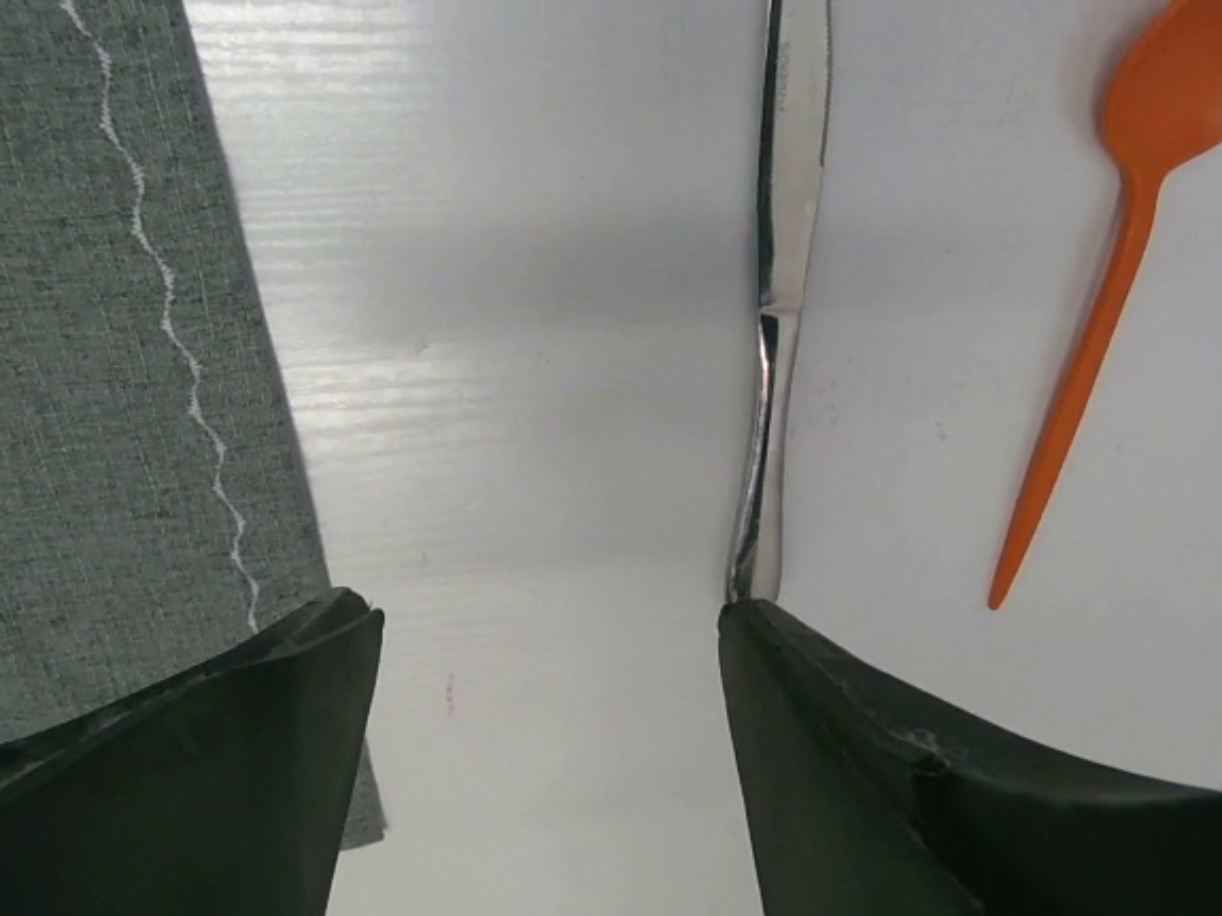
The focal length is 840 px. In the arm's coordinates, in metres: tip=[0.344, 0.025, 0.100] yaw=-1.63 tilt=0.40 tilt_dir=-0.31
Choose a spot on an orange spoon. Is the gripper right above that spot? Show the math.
Orange spoon: at (1176, 94)
Where the gripper would land: (516, 424)
Error right in the picture ≈ 0.155 m
Error up in the picture ≈ 0.082 m
Picture right, in the arm's axes = (cos(yaw), sin(yaw)) = (cos(-1.63), sin(-1.63)) = (-0.059, -0.998)
Picture up, in the arm's axes = (-sin(yaw), cos(yaw)) = (0.998, -0.059)
Move = error right × picture right + error up × picture up = 0.155 × (-0.059, -0.998) + 0.082 × (0.998, -0.059) = (0.073, -0.160) m
New position = tip + move = (0.344, 0.025) + (0.073, -0.160) = (0.417, -0.135) m
Distance to move = √(0.073² + (-0.160)²) = 0.176 m
Lined up (within 0.02 m)? 0.176 ≥ 0.02, so no
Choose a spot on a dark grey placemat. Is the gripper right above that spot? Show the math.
Dark grey placemat: at (105, 519)
Where the gripper would land: (516, 424)
Error right in the picture ≈ -0.112 m
Error up in the picture ≈ -0.024 m
Picture right, in the arm's axes = (cos(yaw), sin(yaw)) = (cos(-1.63), sin(-1.63)) = (-0.059, -0.998)
Picture up, in the arm's axes = (-sin(yaw), cos(yaw)) = (0.998, -0.059)
Move = error right × picture right + error up × picture up = -0.112 × (-0.059, -0.998) + (-0.024) × (0.998, -0.059) = (-0.017, 0.113) m
New position = tip + move = (0.344, 0.025) + (-0.017, 0.113) = (0.327, 0.138) m
Distance to move = √((-0.017)² + 0.113²) = 0.114 m
Lined up (within 0.02 m)? 0.114 ≥ 0.02, so no
